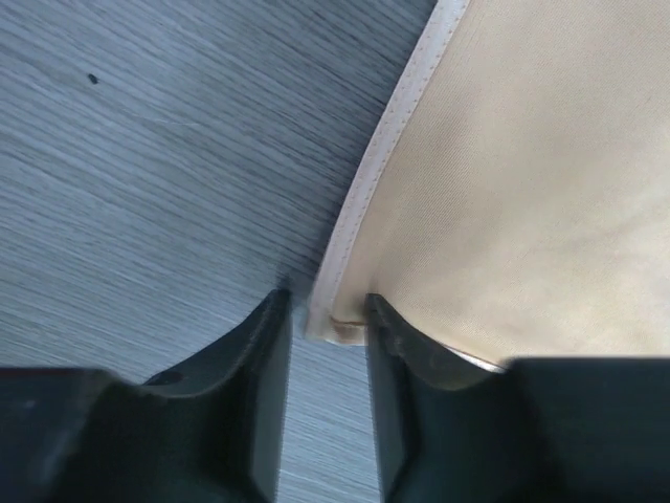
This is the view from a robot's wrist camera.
Prompt: depth of pixel (458, 45)
Give it in centimetres. Roughly is fine.
Response: 11 centimetres

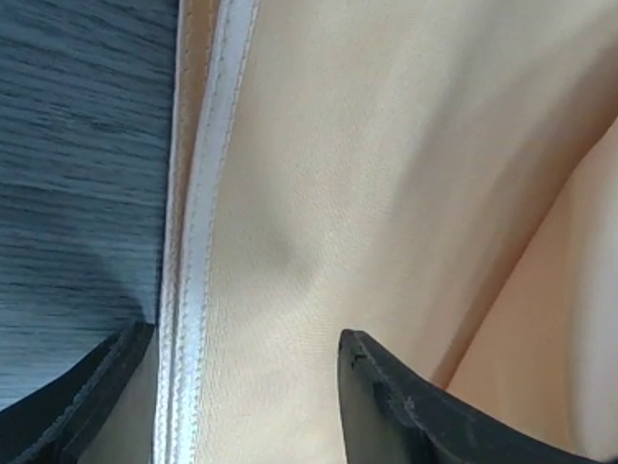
Prompt: depth of pixel (546, 170)
Give it in centimetres. Roughly is fine.
Response: 19 centimetres

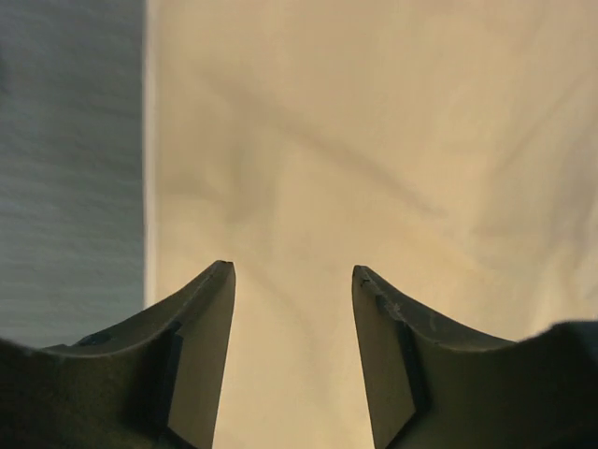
Prompt: depth of pixel (26, 282)
Give it in centimetres. Roughly is fine.
Response: 21 centimetres

